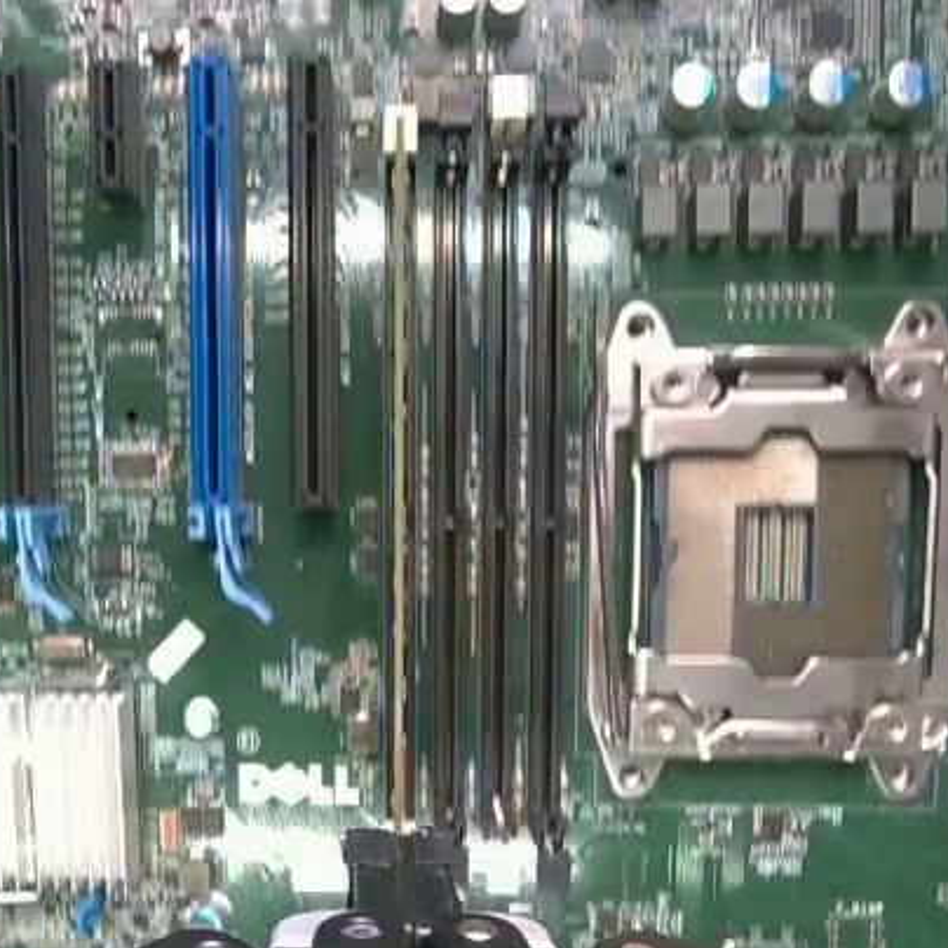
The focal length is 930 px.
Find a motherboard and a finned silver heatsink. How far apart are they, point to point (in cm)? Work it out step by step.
Motherboard: pixel (458, 416), depth ≈ 19.4 cm
Finned silver heatsink: pixel (29, 773), depth ≈ 19.8 cm
Gap across the image ≈ 11.9 cm
Depth gap = 19.8 − 19.4 = 0.4 cm
Distance = √(gap across the image² + depth gap²) = √(11.9² + 0.4²) = 11.9 cm
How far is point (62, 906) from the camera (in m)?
0.211
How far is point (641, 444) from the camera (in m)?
0.189
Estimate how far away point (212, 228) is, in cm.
18.9
